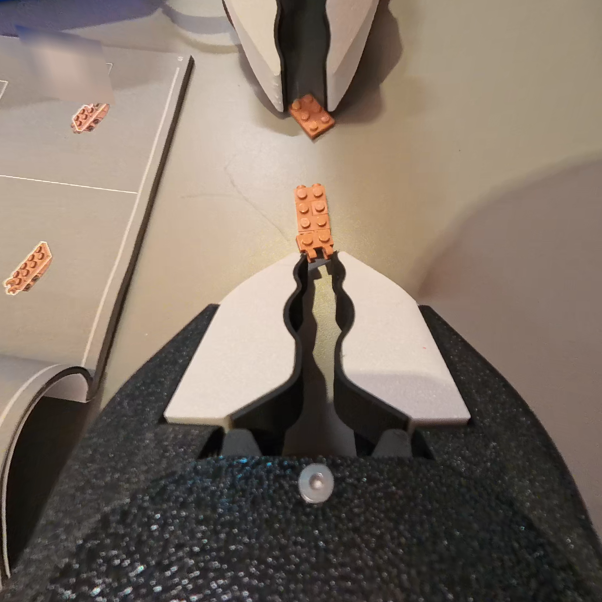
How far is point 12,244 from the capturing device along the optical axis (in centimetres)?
16.1

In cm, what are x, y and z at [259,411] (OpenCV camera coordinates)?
(-0.8, 2.4, 6.8)

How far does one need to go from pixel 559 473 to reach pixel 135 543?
7.1cm

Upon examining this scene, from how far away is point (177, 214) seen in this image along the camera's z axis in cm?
16.0

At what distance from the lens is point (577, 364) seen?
0.13 meters

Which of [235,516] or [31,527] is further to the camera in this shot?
[31,527]

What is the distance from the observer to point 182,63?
6.72 inches

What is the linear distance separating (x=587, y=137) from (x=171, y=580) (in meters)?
0.24

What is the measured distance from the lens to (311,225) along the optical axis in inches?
5.79

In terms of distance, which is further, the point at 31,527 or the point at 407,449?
the point at 31,527

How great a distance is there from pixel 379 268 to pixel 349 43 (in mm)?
109

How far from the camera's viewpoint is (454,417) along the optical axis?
0.06 metres

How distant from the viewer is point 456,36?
16.3 cm

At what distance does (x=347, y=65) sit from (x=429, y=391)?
158 mm

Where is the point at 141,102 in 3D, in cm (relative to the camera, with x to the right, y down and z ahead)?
(-9.0, -11.5, 17.0)

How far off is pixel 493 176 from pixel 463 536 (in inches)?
6.51

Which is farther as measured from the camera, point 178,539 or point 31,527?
point 31,527

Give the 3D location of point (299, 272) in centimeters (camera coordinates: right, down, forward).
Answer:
(0.0, -1.2, 11.4)

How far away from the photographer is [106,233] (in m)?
0.16

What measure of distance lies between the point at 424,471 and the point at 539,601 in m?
0.02

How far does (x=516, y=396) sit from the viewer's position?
6.6 centimetres
